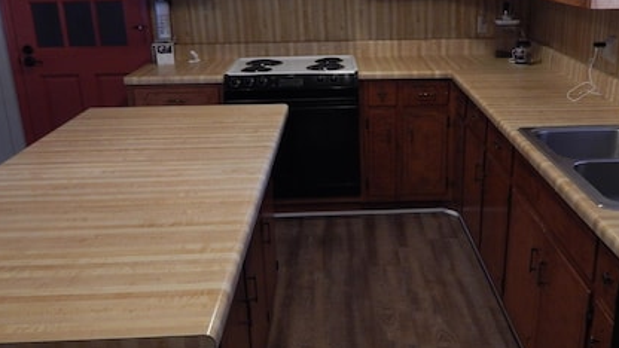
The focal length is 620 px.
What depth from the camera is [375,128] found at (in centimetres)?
367

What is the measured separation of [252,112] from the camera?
2630 millimetres

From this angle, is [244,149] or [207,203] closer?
[207,203]

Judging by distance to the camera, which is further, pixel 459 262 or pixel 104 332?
pixel 459 262

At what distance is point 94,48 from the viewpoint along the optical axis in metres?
4.14

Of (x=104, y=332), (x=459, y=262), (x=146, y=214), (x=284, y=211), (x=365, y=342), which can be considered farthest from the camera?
(x=284, y=211)

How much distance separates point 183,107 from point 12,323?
167cm

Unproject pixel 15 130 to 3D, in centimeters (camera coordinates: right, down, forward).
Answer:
(-198, -30, 438)

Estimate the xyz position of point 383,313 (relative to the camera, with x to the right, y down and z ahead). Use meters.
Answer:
(0.34, 0.63, 2.80)

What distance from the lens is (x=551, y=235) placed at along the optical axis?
1924 millimetres

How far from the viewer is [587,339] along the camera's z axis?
64.4 inches

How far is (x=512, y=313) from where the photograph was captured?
2424 mm

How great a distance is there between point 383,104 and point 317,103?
39 centimetres

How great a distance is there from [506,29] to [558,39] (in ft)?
2.00

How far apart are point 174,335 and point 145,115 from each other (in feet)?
5.50

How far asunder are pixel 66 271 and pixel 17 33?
3340 mm

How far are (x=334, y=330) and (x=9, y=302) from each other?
1.68 meters

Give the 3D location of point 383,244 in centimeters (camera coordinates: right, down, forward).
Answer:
(42, 40, 348)

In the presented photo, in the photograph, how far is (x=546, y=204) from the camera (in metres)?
1.96

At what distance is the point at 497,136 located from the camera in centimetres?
260

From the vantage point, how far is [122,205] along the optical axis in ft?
5.42

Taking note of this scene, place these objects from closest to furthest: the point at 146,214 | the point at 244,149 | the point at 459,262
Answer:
the point at 146,214, the point at 244,149, the point at 459,262
